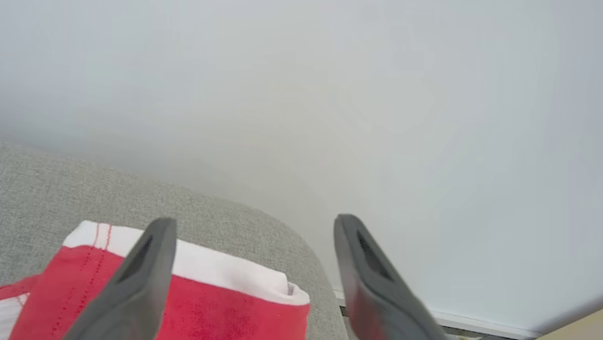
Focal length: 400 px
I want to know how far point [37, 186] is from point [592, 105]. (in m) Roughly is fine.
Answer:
Approx. 0.58 metres.
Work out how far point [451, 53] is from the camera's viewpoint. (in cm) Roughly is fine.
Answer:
Approx. 40 centimetres.
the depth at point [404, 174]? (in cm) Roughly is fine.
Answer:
Approx. 51 centimetres.
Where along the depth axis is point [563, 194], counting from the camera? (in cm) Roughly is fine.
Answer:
Approx. 62 centimetres.
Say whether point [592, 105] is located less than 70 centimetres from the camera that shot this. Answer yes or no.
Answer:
Yes.
